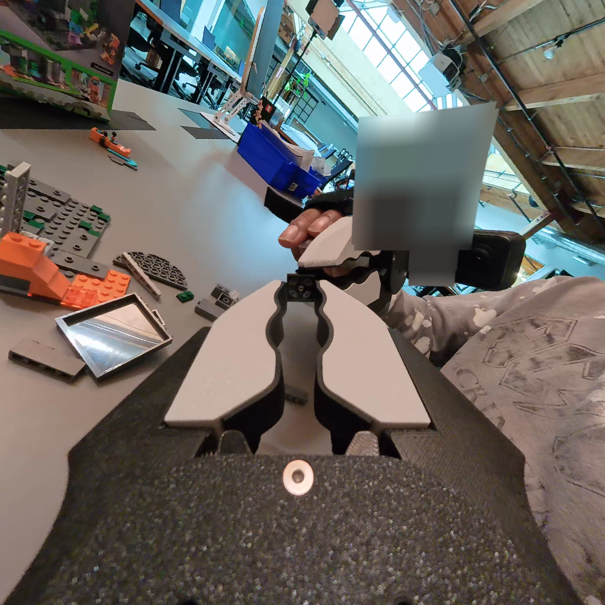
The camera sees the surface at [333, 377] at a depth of 2.9 in.
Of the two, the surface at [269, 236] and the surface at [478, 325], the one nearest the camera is the surface at [478, 325].
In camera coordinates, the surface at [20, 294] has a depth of 6.4 in.
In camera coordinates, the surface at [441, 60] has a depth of 139.4 in.
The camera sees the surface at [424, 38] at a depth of 153.0 in.
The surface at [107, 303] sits 7.1 in from the camera.
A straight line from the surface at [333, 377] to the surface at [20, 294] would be 8.3 in long.
